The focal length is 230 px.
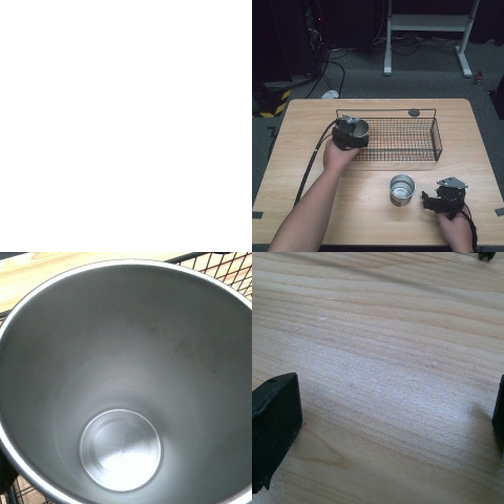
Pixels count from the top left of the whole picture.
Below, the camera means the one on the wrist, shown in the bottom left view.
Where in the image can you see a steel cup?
(145,383)

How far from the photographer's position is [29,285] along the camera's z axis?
241 millimetres

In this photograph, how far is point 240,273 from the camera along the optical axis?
0.27m

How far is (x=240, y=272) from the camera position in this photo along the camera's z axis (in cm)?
26.6

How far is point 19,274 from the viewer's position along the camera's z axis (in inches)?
9.79

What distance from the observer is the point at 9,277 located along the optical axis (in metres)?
0.24

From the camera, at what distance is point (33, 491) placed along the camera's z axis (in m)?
0.14

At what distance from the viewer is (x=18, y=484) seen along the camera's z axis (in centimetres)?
14.6
